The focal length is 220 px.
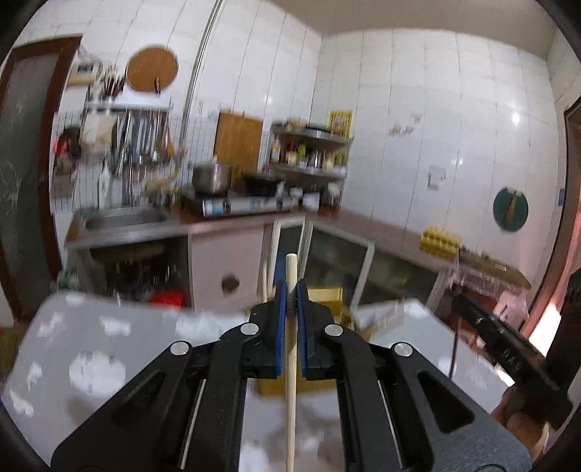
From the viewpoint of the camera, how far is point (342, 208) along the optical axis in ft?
6.84

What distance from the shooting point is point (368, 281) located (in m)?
1.41

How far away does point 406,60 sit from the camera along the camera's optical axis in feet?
4.53

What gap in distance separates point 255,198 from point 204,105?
0.80 metres

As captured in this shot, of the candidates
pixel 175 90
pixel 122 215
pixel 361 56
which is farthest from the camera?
pixel 361 56

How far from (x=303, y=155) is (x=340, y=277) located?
3.604 feet

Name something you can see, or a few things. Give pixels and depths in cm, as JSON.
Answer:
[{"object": "rack", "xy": [141, 142], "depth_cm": 107.1}, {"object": "pale wooden utensil handle", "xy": [291, 359], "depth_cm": 10.5}, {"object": "kitchen counter", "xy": [233, 220], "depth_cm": 117.3}]

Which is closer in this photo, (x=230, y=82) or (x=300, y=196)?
(x=230, y=82)

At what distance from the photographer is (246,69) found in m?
1.45

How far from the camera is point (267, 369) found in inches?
2.47

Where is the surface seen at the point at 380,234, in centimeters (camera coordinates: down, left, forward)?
(1.6, -59.8, 140.9)

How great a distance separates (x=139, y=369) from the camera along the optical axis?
0.862 ft

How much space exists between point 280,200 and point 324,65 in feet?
5.63

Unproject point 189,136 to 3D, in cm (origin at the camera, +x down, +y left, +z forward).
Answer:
(-65.6, 69.9, 133.6)

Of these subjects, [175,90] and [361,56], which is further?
[361,56]

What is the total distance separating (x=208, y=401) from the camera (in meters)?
0.04

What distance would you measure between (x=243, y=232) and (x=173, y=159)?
2.286 feet

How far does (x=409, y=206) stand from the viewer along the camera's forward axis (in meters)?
1.66
